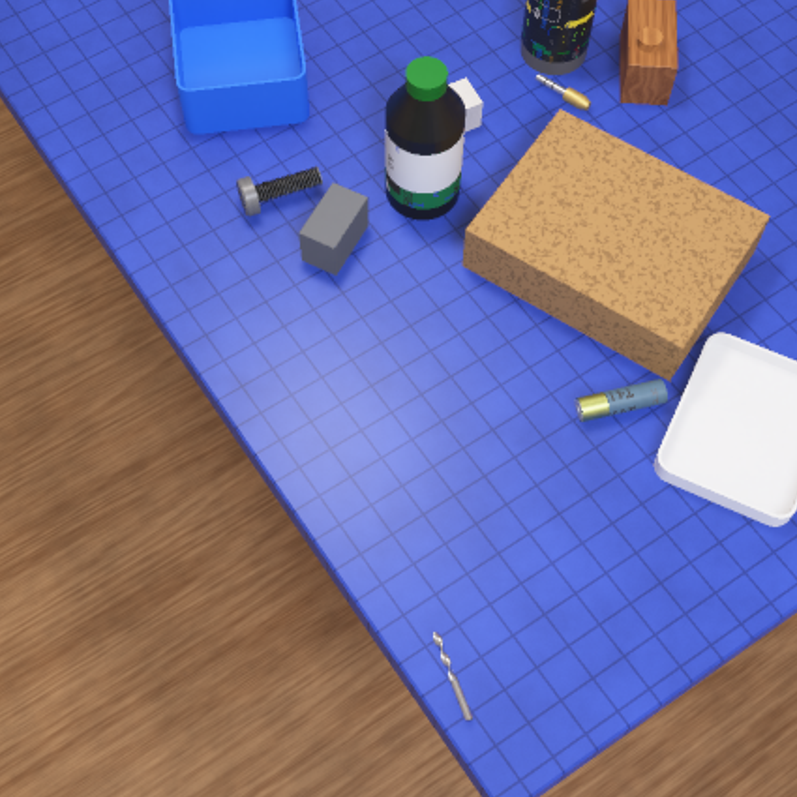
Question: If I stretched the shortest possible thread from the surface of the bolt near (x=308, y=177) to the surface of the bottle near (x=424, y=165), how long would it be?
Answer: about 0.050 m

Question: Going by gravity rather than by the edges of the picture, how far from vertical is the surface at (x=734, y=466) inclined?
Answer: about 90 degrees

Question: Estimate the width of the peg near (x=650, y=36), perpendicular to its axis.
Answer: about 0.020 m

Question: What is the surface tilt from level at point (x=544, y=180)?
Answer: about 0 degrees

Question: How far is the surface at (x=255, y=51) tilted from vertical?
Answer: about 90 degrees

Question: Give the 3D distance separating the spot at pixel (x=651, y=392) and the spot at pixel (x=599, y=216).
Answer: about 0.140 m

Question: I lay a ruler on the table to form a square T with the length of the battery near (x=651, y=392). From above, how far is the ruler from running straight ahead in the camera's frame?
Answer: about 14 degrees

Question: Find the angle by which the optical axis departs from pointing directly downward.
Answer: about 28 degrees

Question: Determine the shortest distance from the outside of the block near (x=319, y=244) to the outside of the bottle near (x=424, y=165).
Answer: about 0.026 m

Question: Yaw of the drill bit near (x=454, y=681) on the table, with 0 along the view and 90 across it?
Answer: about 21 degrees

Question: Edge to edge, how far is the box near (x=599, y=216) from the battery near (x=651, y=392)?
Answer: about 0.009 m

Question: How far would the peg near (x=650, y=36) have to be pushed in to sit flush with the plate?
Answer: about 0.009 m

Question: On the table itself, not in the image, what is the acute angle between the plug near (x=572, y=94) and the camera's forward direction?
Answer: about 53 degrees

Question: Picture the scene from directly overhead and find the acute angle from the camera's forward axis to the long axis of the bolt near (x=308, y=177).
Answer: about 69 degrees

